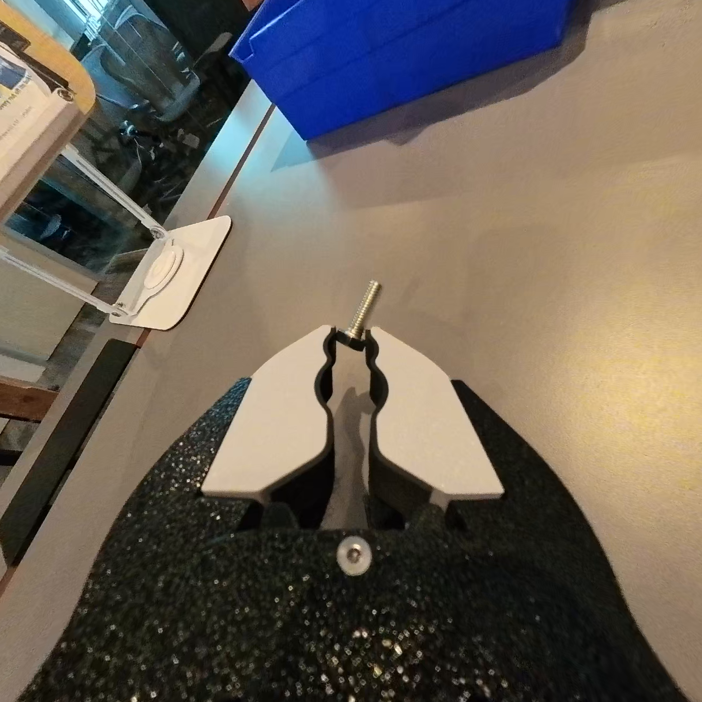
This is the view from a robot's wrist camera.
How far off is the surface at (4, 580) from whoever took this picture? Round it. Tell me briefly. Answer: Along the camera's viewing axis, the surface at (4, 580) is 12 in out.
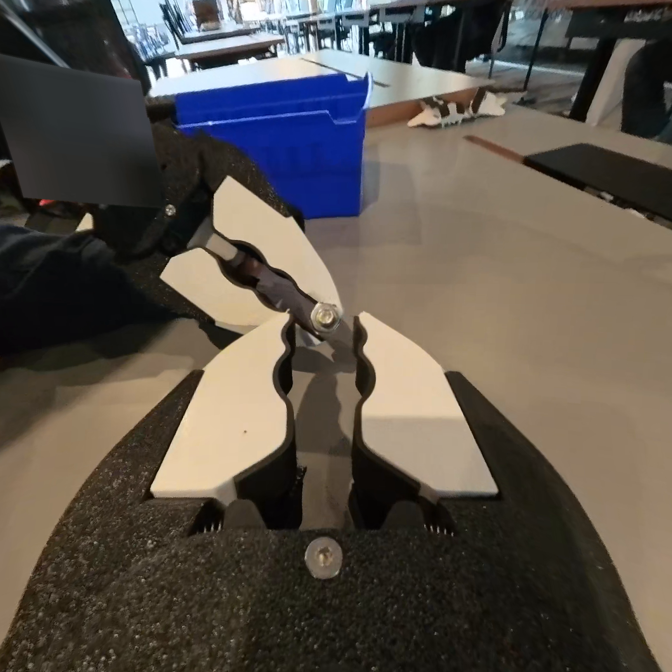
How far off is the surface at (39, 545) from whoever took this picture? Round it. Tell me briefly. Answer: Along the camera's viewing axis, the surface at (39, 545) is 6 in out.
